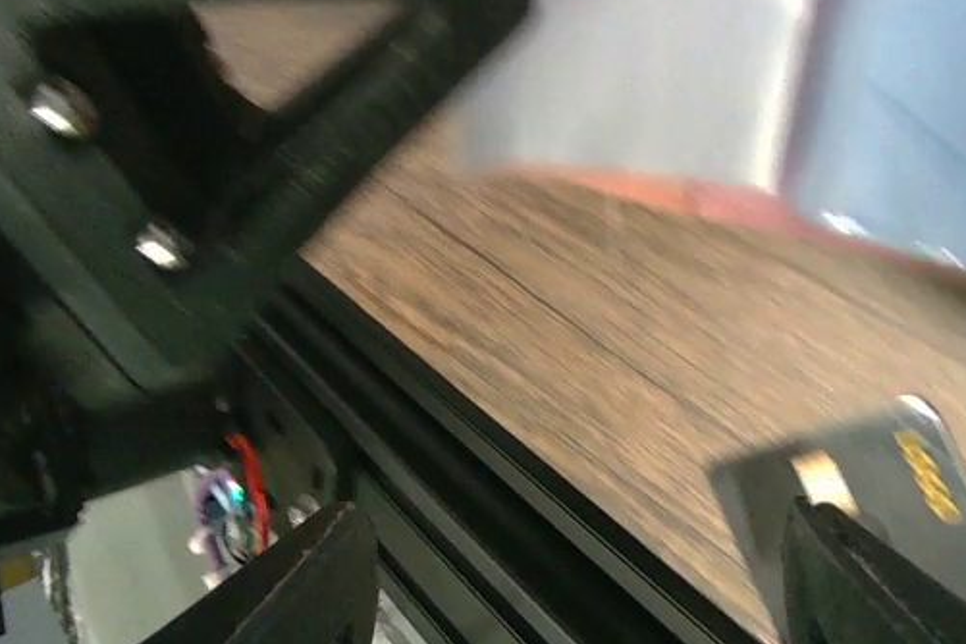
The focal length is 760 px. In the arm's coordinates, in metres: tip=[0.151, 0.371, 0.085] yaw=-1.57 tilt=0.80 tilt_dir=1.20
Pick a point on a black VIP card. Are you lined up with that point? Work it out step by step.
Black VIP card: pixel (889, 469)
Spot straight below the gripper: (833, 408)
Error right in the picture ≈ 0.011 m
Error up in the picture ≈ -0.009 m
Picture right, in the arm's axes = (cos(yaw), sin(yaw)) = (cos(-1.57), sin(-1.57)) = (0.001, -1.000)
Picture up, in the arm's axes = (-sin(yaw), cos(yaw)) = (1.000, 0.001)
Move = error right × picture right + error up × picture up = 0.011 × (0.001, -1.000) + (-0.009) × (1.000, 0.001) = (-0.009, -0.011) m
Target = tip + move = (0.151, 0.371) + (-0.009, -0.011) = (0.142, 0.360) m
Distance to move = √((-0.009)² + (-0.011)²) = 0.014 m
Lined up (within 0.02 m)? 0.014 < 0.02, so yes
